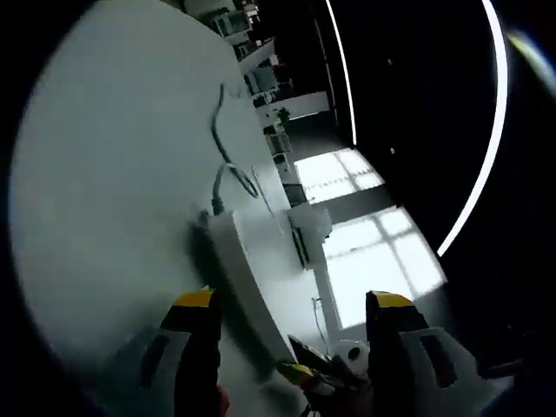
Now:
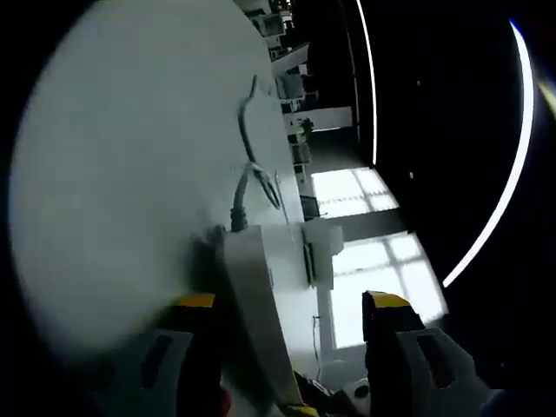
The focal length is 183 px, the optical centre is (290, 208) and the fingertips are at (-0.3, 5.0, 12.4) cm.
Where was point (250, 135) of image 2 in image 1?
[223, 139]
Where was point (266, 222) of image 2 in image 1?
[248, 213]
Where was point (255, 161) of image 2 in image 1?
[230, 161]
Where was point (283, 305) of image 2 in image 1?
[278, 293]
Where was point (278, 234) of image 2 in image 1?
[263, 226]
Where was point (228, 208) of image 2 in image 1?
[209, 198]
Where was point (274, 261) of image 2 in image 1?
[261, 253]
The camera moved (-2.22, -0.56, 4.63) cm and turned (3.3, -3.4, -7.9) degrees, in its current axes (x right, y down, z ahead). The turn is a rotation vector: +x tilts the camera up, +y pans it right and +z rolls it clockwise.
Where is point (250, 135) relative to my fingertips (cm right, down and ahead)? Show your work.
In image 1: (223, 139)
Lens distortion: too large to triangulate
Depth ≈ 26.7 cm
Right of the camera ≈ -6.2 cm
Down from the camera ≈ -11.6 cm
Offset = (right, down, depth) - fingertips = (-6.2, -11.6, 26.7) - (-0.3, 5.0, 12.4) = (-5.9, -16.6, 14.3) cm
If I closed now, would that point be between the fingertips? no
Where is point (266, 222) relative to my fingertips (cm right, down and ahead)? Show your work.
In image 1: (248, 213)
Lens distortion: small
Without the rotation = (248, 213) rotated by (-3.3, 3.4, 7.9) degrees = (258, 218)
Parallax in x = 258 - 266 = -8 px, too small to triangulate
Depth ≈ 29.6 cm
Right of the camera = (x - centre x) · depth / focal length = (266 - 290) · 29.6 / 183 = -3.9 cm
Down from the camera = (y - centre y) · depth / focal length = (222 - 208) · 29.6 / 183 = 2.3 cm
Offset = (right, down, depth) - fingertips = (-3.9, 2.3, 29.6) - (-0.3, 5.0, 12.4) = (-3.6, -2.7, 17.2) cm
If I closed now, would that point be between the fingertips? no
